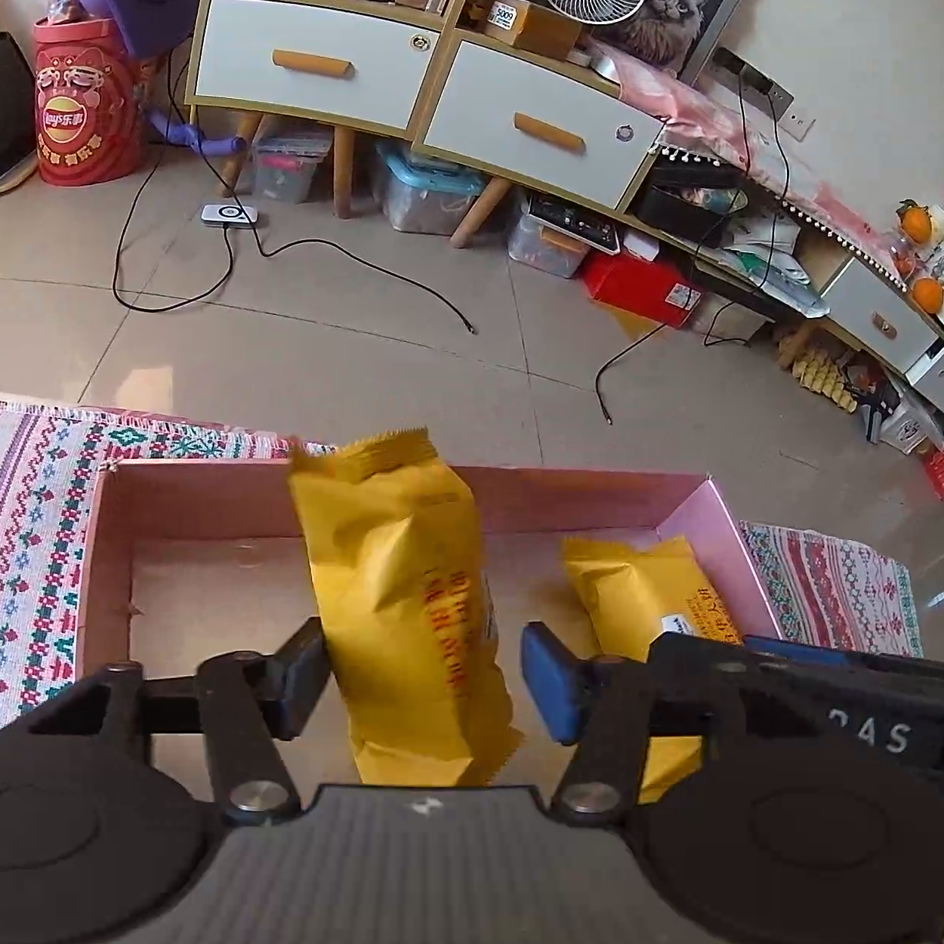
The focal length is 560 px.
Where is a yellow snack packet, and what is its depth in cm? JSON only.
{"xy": [391, 529], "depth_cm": 13.0}
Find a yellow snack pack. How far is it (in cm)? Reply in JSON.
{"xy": [634, 594], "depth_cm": 19.5}
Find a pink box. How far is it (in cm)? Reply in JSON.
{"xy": [194, 560], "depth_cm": 18.8}
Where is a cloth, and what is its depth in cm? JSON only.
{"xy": [836, 594], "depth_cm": 30.4}
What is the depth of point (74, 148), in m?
0.73
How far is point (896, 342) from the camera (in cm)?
103.0
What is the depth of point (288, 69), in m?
0.66
